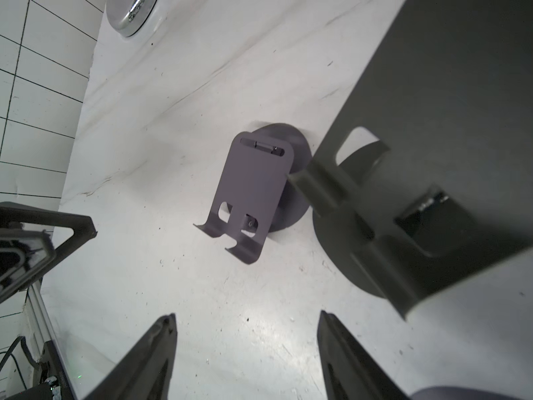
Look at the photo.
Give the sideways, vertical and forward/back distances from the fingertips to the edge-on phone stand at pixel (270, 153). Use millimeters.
18 millimetres right, 42 millimetres up, 102 millimetres forward

